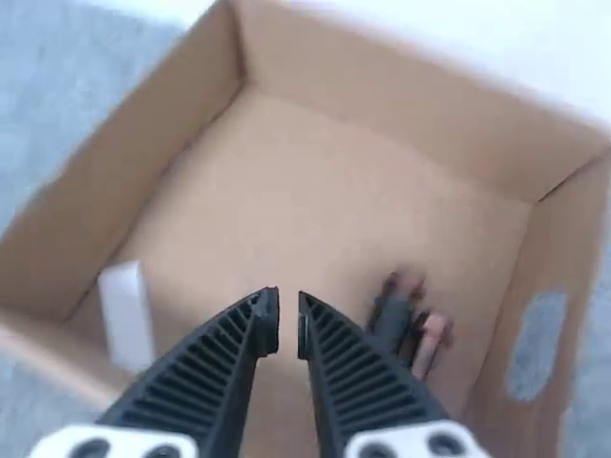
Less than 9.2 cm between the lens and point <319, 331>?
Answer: no
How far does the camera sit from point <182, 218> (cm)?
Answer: 21.9 cm
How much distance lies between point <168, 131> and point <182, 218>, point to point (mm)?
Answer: 43 mm
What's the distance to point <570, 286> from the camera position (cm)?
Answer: 17.3 cm
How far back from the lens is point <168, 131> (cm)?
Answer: 20.8 cm
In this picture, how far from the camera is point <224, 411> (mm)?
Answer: 84 mm
